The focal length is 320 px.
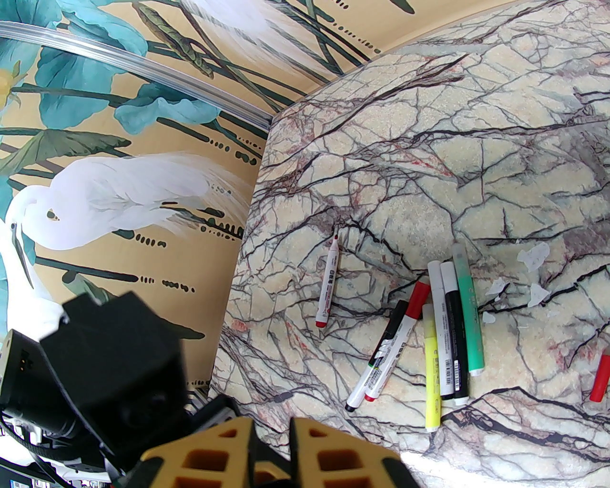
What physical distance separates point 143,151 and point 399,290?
617mm

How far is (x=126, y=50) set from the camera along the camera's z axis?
60.1cm

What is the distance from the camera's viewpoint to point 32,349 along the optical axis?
134mm

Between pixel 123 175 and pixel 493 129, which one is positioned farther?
pixel 123 175

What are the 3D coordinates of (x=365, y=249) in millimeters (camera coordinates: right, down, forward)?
(117, 3, 407)

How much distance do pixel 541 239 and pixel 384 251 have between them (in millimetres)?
201

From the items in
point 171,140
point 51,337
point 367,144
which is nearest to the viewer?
point 51,337

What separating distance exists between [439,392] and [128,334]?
0.937ft

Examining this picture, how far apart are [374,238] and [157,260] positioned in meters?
0.49

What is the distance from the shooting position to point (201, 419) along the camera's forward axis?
0.14 meters

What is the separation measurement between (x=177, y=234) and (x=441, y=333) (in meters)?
0.60

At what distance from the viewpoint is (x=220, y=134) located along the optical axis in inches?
30.74

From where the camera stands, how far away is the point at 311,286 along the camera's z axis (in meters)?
0.48

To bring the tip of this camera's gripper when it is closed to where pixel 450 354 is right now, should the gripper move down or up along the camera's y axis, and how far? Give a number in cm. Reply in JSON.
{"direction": "down", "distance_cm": 5.2}

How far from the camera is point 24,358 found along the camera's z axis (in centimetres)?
12.4

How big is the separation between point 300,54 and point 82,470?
715 millimetres

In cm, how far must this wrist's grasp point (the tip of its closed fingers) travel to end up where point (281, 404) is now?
41.0

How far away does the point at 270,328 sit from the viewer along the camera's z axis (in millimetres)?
533

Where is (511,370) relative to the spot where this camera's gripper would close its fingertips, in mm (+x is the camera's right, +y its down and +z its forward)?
(207, 60, 115)

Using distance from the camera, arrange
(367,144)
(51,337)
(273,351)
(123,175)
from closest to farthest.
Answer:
1. (51,337)
2. (367,144)
3. (273,351)
4. (123,175)

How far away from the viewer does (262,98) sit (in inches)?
29.56

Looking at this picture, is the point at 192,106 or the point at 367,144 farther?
the point at 192,106

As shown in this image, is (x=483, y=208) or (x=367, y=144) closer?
(x=483, y=208)

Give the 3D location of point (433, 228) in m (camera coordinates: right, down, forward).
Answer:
(0.177, -0.020, 0.325)

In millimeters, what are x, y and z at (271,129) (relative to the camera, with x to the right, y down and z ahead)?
(-8, -291, 759)

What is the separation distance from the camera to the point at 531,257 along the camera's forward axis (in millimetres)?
218

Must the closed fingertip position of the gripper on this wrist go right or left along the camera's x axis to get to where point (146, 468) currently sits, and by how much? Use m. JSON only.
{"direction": "left", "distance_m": 0.031}
